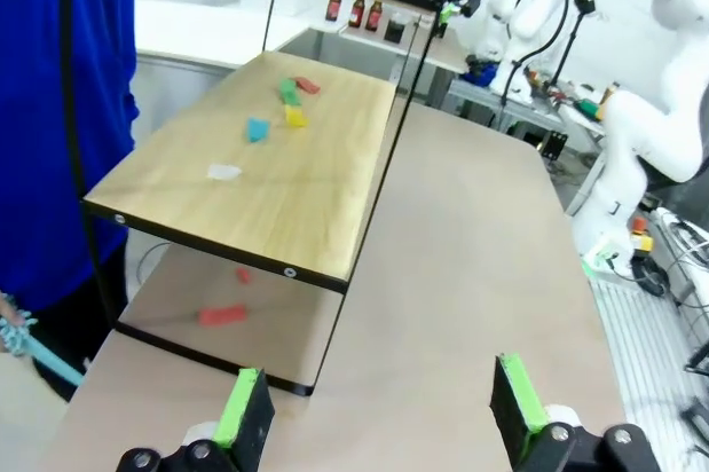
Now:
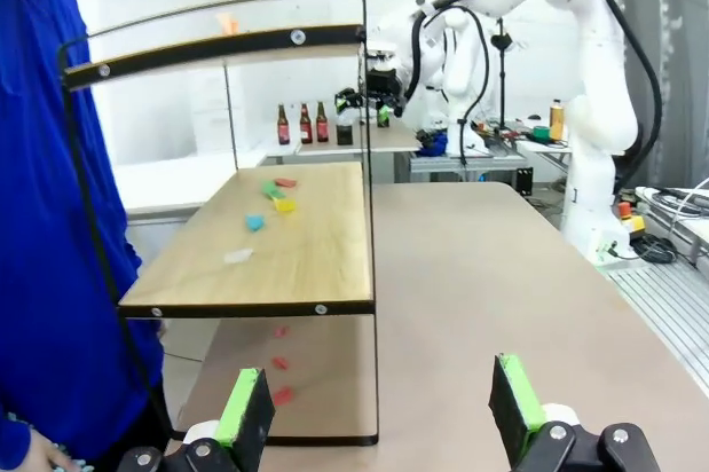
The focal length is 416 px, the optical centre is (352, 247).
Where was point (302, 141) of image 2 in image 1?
[350, 23]
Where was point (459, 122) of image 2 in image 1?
[514, 63]
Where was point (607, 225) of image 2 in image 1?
[616, 234]
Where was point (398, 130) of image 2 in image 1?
[450, 44]
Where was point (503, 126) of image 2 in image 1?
[554, 83]
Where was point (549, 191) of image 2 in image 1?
[574, 160]
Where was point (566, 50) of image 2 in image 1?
[643, 40]
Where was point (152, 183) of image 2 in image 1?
[182, 28]
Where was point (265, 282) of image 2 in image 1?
[242, 217]
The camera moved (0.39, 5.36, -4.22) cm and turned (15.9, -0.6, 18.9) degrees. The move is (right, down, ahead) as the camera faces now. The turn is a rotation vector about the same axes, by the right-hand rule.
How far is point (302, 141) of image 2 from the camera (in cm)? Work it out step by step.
Same point in image 1: (350, 23)
Lens distortion: too large to triangulate
Depth: about 223.2 cm
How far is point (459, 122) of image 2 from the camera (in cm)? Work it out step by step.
Same point in image 1: (514, 63)
Lens distortion: too large to triangulate
Depth: about 207.6 cm
